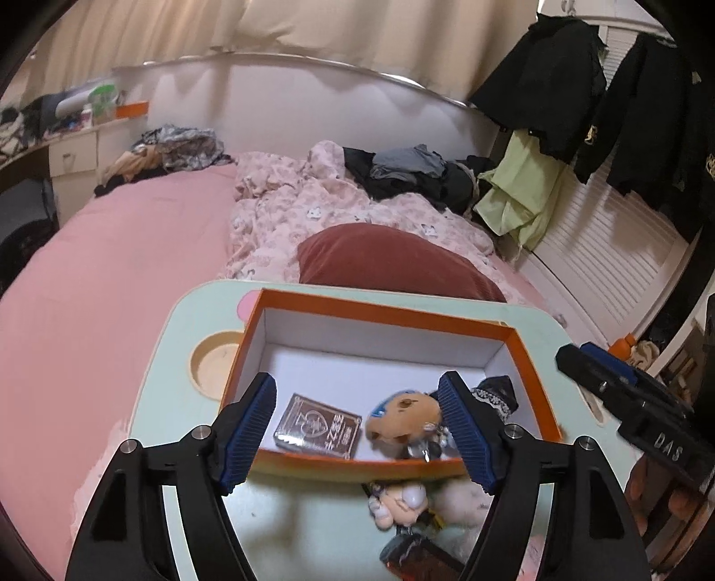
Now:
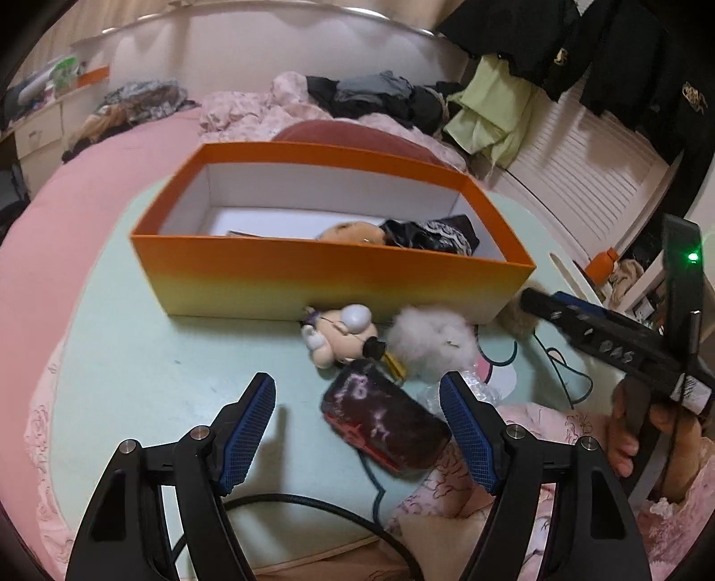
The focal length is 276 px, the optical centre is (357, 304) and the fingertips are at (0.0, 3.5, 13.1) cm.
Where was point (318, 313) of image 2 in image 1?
[383, 489]
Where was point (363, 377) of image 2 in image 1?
[418, 545]
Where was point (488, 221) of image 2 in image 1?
[526, 379]
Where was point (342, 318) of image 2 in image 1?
[403, 498]
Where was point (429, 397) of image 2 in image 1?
[460, 545]
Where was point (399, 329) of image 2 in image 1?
[445, 500]
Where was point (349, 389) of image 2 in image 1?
[408, 554]
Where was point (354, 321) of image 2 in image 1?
[413, 501]
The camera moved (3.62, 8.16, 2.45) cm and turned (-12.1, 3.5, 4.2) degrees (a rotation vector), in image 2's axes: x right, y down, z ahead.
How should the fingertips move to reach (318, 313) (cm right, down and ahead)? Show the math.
Same point in image 1: (383, 489)
Lens distortion: too large to triangulate
Depth ~ 15.0 cm
Right of the camera = (x - centre x) * depth / focal length = (318 - 357) * 15.0 / 276 = -2.1 cm
Down from the camera = (y - centre y) * depth / focal length = (313 - 304) * 15.0 / 276 = 0.5 cm
Offset = (right, down, depth) - fingertips = (-2.1, 0.5, 15.0) - (0.0, 3.5, 13.1) = (-2.1, -3.0, 1.9) cm
Between the fingers? no
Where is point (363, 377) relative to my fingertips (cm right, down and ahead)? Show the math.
Same point in image 1: (418, 545)
Lens distortion: too large to triangulate
Depth ~ 11.8 cm
Right of the camera = (x - centre x) * depth / focal length = (363 - 357) * 11.8 / 276 = 0.3 cm
Down from the camera = (y - centre y) * depth / focal length = (377 - 304) * 11.8 / 276 = 3.1 cm
Offset = (right, down, depth) - fingertips = (0.3, 3.1, 11.8) - (0.0, 3.5, 13.1) = (0.3, -0.4, -1.3) cm
Between the fingers? yes
